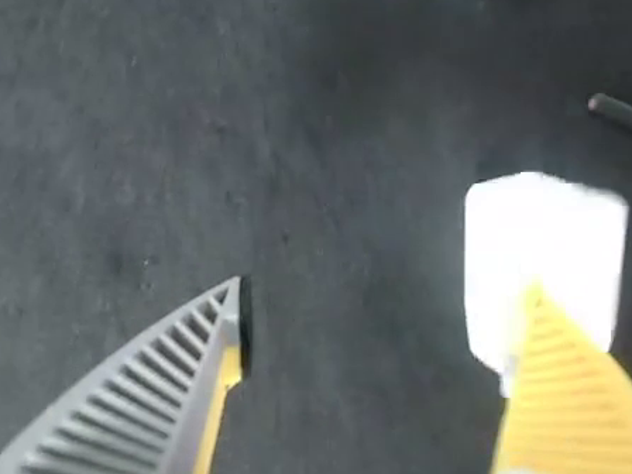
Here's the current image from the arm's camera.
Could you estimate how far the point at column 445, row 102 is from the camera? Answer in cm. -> 15 centimetres
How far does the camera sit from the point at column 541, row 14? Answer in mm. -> 147 millimetres
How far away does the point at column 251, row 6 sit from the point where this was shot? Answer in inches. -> 6 inches
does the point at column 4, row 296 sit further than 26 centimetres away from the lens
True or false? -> false
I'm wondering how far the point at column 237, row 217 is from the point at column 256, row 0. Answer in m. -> 0.05 metres
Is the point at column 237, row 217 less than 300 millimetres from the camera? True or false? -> true
